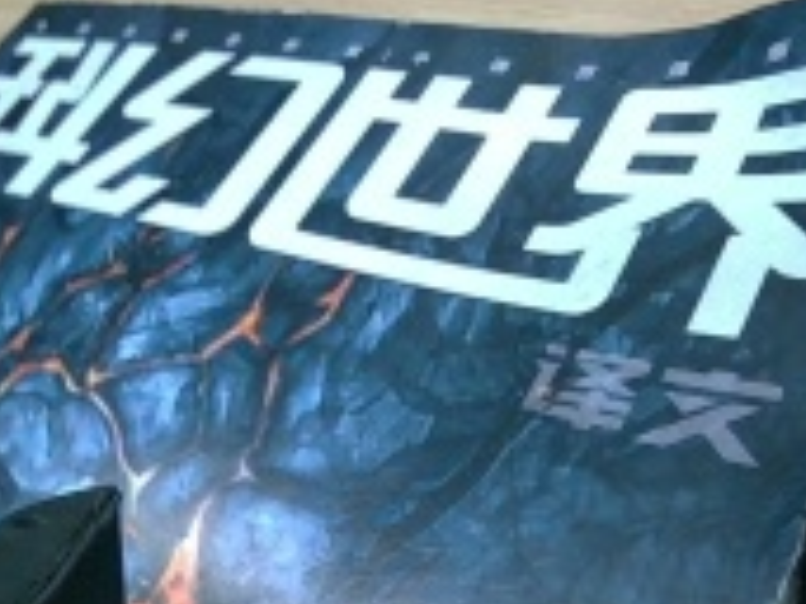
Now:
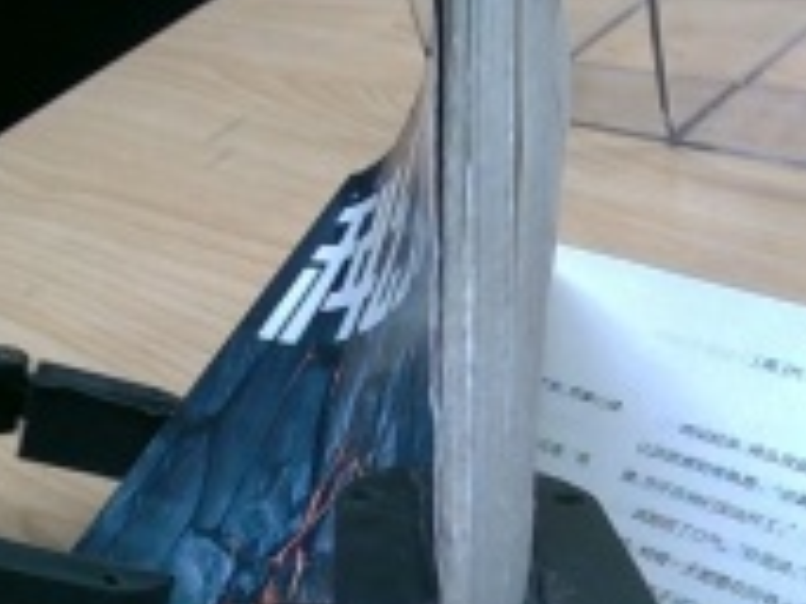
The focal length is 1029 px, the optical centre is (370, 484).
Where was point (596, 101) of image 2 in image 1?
out of view
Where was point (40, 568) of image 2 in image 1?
moved
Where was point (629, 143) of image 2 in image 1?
out of view
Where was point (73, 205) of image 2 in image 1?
out of view
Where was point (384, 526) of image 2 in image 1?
on the gripper
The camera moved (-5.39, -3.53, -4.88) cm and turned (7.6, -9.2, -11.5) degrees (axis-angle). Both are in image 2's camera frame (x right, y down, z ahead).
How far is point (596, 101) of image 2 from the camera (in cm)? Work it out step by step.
In image 1: out of view, so can't triangulate
Estimated depth ≈ 37.1 cm
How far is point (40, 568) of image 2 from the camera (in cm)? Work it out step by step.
In image 1: it moved, so can't triangulate
Estimated depth ≈ 17.4 cm
